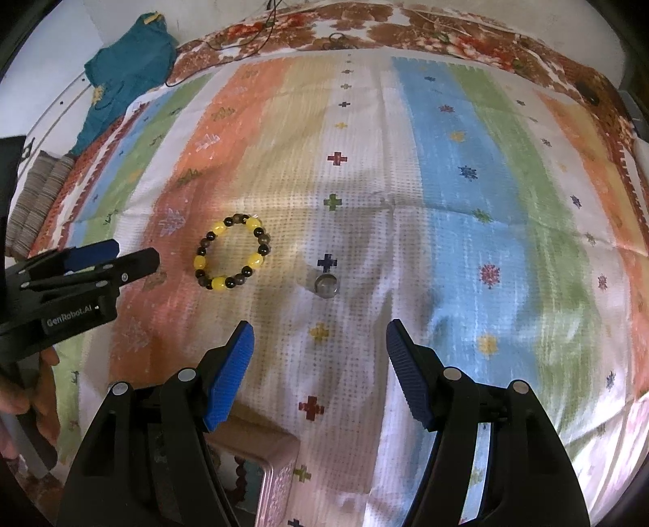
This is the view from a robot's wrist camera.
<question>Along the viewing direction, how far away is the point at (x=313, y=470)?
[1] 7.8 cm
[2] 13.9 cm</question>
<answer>2</answer>
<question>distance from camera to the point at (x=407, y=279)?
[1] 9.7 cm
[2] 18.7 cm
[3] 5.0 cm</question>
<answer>2</answer>
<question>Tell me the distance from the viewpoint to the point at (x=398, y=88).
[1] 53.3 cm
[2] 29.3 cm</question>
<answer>2</answer>
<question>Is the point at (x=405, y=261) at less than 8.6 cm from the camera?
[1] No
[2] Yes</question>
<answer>1</answer>
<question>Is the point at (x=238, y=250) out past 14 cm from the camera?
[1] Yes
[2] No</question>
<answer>1</answer>
